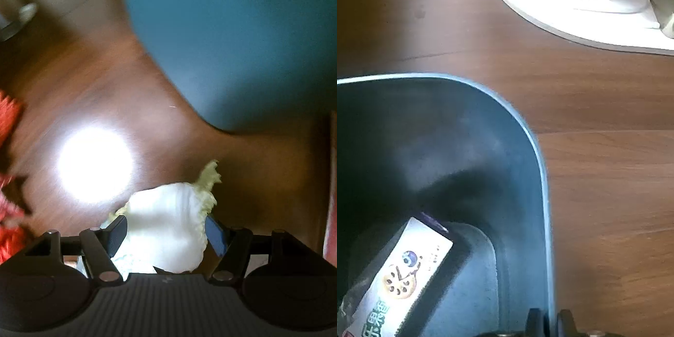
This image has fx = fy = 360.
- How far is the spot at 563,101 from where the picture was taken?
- 452 mm
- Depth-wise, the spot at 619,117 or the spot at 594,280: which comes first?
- the spot at 594,280
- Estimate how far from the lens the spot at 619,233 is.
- 401 mm
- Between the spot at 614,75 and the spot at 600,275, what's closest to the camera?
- the spot at 600,275
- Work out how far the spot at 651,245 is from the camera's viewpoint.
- 398 mm
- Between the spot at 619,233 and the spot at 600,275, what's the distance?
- 54 mm
